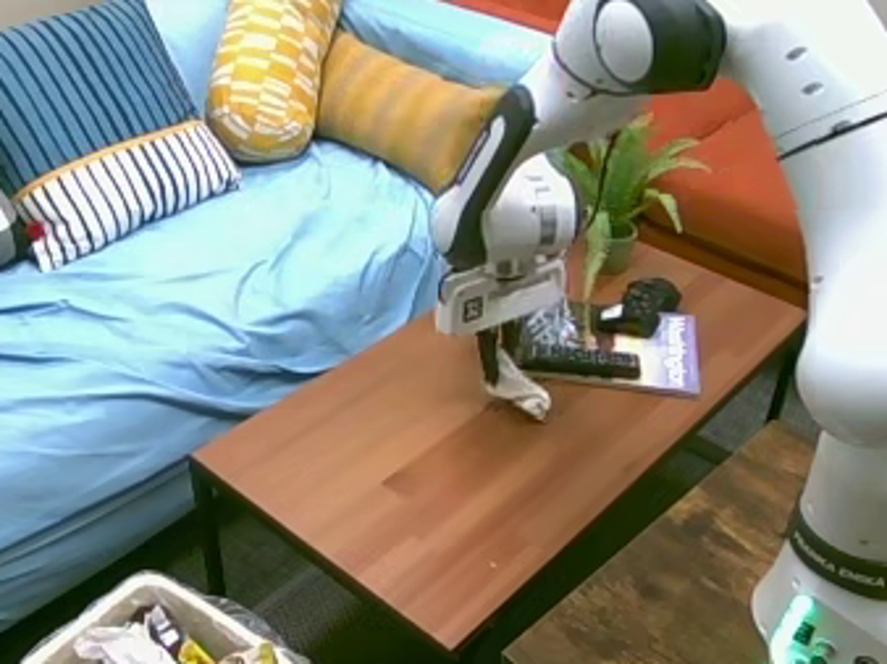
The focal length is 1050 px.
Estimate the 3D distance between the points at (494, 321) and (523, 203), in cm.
22.2
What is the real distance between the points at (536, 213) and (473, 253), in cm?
8.6
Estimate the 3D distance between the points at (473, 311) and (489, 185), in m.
0.26
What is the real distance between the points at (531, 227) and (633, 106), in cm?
20.9
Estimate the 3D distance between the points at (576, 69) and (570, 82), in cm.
1.5
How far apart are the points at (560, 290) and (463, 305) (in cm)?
16.7
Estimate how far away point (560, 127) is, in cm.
104.1
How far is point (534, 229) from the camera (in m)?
1.19
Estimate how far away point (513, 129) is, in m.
1.06
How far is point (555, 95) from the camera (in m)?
1.03
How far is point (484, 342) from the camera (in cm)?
139.5
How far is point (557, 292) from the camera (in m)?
1.41
